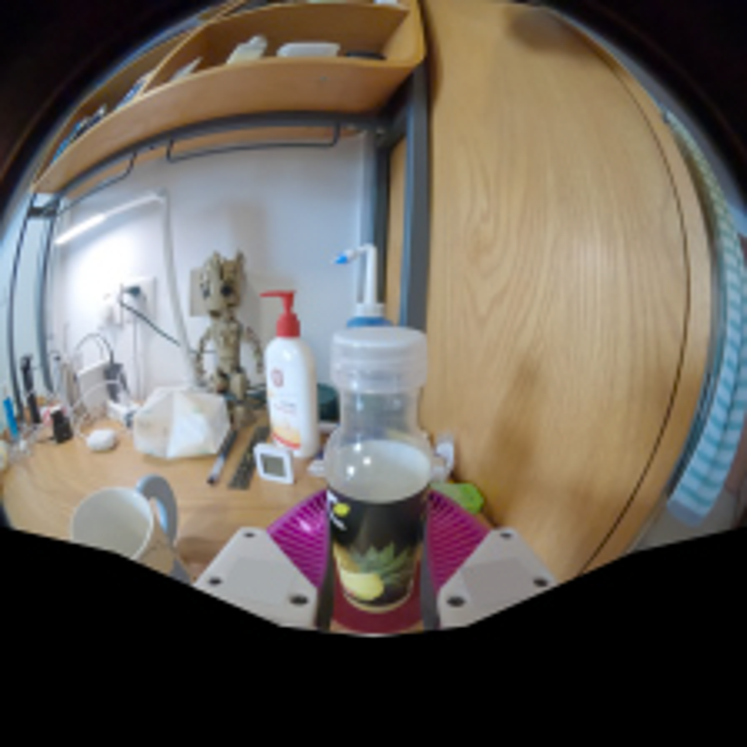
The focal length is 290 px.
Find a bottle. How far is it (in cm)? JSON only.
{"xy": [378, 461], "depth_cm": 9.9}
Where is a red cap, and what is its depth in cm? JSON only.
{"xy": [288, 325], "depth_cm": 30.7}
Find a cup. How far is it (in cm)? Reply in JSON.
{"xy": [151, 508], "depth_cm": 13.0}
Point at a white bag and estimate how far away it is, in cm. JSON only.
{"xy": [175, 421], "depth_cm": 30.6}
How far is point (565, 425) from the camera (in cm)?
17.0
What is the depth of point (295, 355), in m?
0.304
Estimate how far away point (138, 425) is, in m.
0.277
